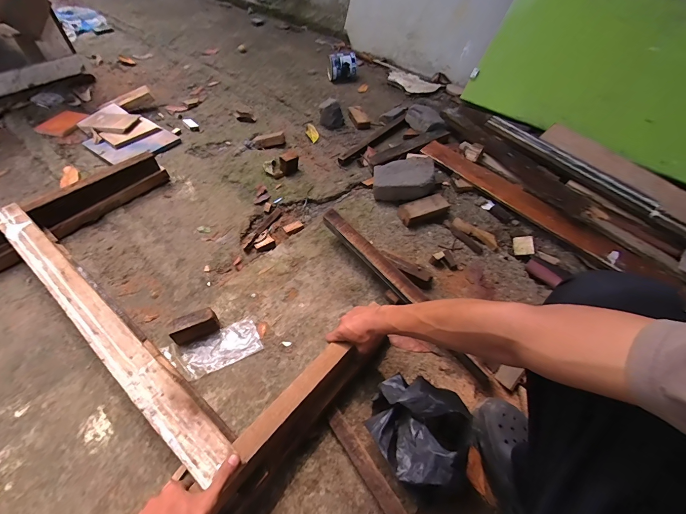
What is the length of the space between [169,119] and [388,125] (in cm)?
90.5

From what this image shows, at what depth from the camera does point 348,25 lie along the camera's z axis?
5.429 feet

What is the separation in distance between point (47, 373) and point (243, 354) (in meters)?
0.42

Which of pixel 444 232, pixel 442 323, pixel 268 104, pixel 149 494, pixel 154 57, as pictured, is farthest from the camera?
pixel 154 57

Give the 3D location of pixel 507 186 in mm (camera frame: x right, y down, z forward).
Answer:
(571, -244, 1077)

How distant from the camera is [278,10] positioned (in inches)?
77.87

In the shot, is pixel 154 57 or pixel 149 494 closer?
pixel 149 494

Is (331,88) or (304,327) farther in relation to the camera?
(331,88)

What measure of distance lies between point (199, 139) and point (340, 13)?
1.20 meters

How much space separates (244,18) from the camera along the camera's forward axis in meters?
1.94

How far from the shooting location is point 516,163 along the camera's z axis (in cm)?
107.5

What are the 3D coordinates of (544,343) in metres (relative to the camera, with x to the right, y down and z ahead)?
(0.202, 0.087, 0.311)

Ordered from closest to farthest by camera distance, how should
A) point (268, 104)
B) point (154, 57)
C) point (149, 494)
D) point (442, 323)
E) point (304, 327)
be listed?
point (442, 323) < point (149, 494) < point (304, 327) < point (268, 104) < point (154, 57)

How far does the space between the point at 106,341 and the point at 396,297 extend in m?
0.62

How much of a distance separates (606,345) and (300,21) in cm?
236.1

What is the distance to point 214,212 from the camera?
3.130 ft

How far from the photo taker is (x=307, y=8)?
1882 millimetres

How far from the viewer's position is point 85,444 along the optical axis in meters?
0.59

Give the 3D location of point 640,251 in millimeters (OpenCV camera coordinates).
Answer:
(886, -16, 922)

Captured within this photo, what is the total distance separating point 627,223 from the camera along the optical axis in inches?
36.80

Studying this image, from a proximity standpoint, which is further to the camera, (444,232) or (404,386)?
(444,232)

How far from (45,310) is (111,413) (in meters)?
0.34

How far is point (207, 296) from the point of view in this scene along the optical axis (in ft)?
2.65
